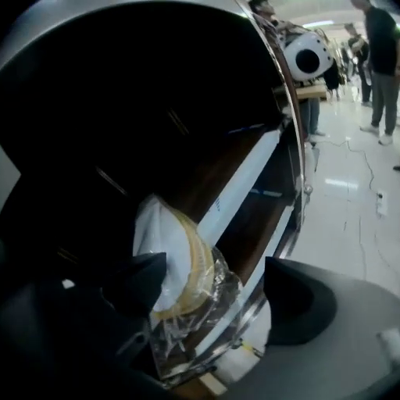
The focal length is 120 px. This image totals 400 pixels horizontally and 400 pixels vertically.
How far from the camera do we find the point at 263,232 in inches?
13.93

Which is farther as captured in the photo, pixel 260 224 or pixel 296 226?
pixel 296 226

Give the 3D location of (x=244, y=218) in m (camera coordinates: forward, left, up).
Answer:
(0.433, -0.173, -0.073)

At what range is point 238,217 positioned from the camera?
1.490ft

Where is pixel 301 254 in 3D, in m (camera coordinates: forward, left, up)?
(0.500, -0.574, -0.324)

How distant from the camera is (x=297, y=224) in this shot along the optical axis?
0.46 metres

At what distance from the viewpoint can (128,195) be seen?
1.425ft

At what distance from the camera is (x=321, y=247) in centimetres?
43.9

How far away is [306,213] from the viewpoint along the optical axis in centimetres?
59.3

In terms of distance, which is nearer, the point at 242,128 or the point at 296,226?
the point at 242,128

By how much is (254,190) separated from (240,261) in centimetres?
30.6

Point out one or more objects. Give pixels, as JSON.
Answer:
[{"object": "clear plastic wrap", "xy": [201, 312]}, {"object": "slipper", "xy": [173, 258]}]

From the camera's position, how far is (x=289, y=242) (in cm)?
50.2

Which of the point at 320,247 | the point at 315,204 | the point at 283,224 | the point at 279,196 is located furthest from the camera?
the point at 315,204

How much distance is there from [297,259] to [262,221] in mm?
444

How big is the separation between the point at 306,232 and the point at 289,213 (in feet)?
1.37

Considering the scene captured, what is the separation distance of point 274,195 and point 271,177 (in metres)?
0.08

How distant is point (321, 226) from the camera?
0.49 metres
